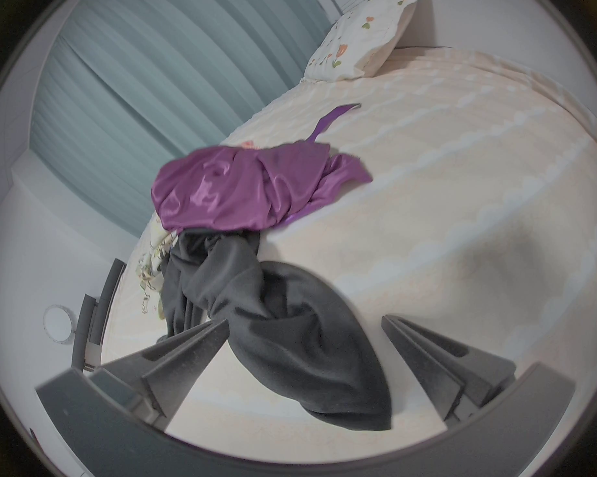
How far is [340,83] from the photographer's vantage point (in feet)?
1.123

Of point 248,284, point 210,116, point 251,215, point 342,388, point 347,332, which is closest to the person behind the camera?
point 342,388

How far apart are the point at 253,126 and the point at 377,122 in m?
0.623

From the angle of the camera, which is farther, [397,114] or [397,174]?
[397,114]

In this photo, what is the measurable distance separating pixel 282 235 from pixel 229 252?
5.4cm

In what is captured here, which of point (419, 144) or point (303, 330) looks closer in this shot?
point (303, 330)

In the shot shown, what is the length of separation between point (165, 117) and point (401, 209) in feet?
5.689

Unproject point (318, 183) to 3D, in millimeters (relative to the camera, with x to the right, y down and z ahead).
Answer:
(19, -53, 156)

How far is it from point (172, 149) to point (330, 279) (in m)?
1.783

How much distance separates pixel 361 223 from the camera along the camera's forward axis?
0.130 metres

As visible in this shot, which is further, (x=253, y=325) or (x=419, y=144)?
(x=419, y=144)

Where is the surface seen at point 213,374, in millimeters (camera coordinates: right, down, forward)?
(-83, 134, 126)

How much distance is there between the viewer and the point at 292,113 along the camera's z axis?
409 mm

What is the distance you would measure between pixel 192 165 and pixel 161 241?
0.128 m

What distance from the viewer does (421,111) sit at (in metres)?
0.154

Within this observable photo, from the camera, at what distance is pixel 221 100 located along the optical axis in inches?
38.20

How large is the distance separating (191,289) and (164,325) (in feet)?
0.570

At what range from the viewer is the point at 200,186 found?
6.51 inches

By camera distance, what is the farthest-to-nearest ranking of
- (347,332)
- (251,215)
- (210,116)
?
(210,116)
(251,215)
(347,332)

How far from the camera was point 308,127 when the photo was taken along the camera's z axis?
285mm

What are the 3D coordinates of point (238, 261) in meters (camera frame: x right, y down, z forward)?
(-0.051, 0.020, 0.137)

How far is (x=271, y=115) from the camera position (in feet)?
1.823

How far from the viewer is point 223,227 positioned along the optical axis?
155 millimetres
